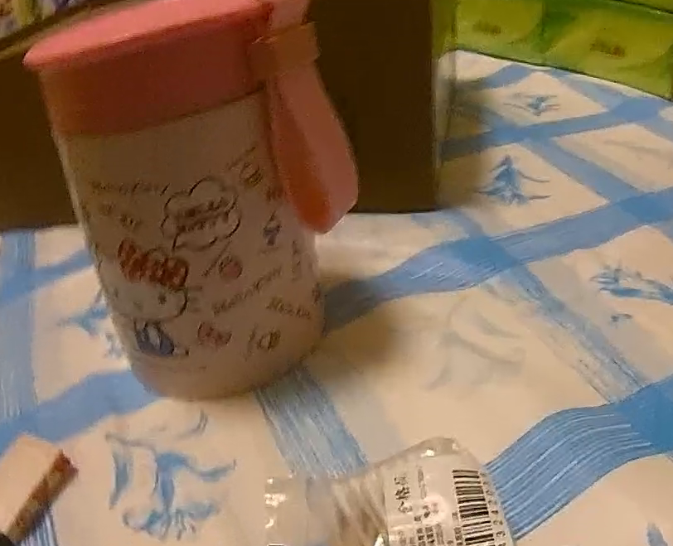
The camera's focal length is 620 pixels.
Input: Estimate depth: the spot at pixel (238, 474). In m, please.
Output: Approximately 0.195 meters.
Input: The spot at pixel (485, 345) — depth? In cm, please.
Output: It's about 23.2 centimeters away.
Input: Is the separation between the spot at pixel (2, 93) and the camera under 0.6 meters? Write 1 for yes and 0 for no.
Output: 1
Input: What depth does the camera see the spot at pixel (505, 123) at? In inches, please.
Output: Roughly 16.7 inches.
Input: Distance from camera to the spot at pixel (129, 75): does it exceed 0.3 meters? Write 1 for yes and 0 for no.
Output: 0
